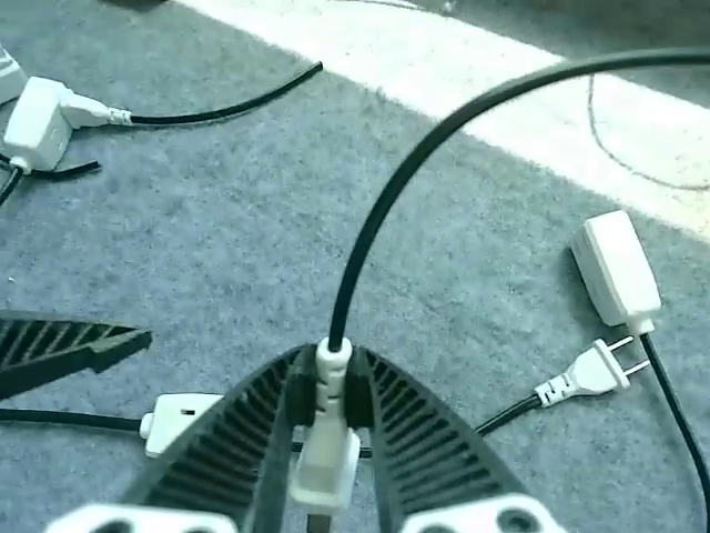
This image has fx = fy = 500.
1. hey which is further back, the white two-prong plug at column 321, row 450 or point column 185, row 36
point column 185, row 36
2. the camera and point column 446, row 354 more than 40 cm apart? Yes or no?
no
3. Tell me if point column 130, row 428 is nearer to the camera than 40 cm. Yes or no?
yes
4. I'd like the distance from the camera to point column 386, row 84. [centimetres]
Around 31.4 cm.
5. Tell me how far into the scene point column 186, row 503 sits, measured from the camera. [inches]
Somewhere near 3.1 in.
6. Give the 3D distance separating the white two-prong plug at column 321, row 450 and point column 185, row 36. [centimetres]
About 32.1 cm apart.
